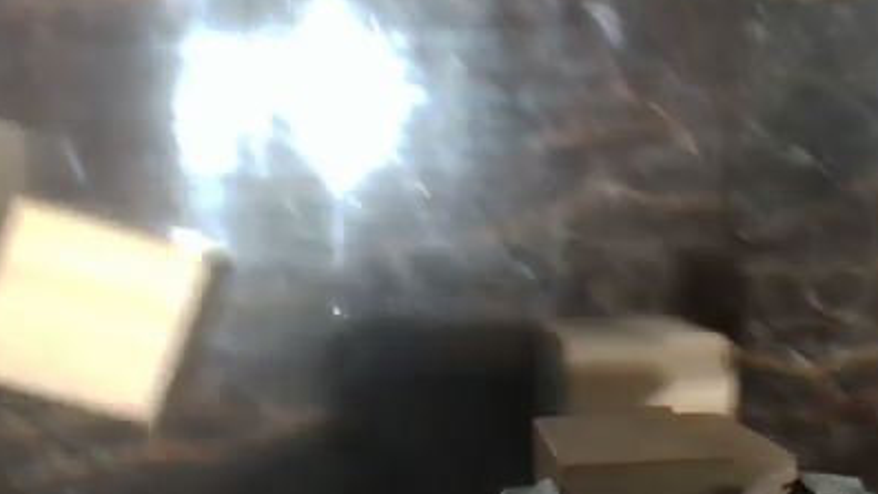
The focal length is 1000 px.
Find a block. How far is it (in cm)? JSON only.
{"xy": [83, 315], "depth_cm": 26.5}
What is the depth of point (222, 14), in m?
0.31
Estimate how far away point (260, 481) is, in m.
0.32
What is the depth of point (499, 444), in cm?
33.5
